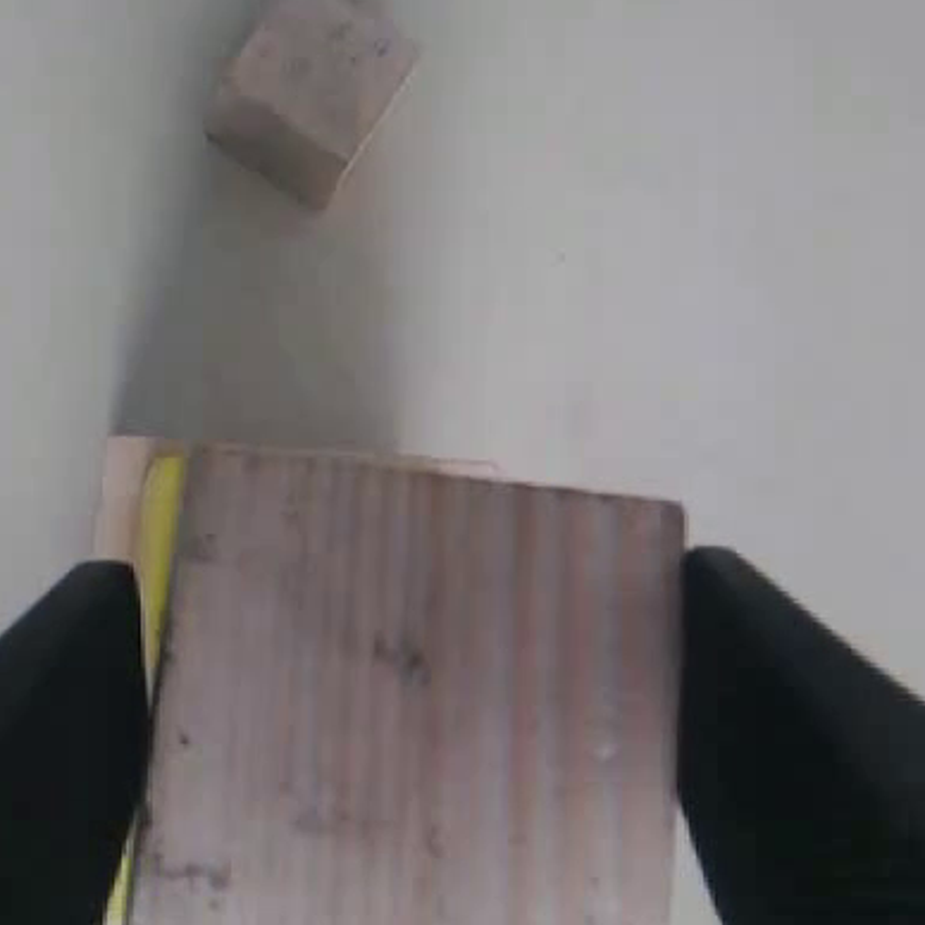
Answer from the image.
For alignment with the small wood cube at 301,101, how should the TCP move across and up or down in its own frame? Left by 0.022 m and up by 0.021 m.
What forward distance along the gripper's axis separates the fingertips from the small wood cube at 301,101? 0.200 m.
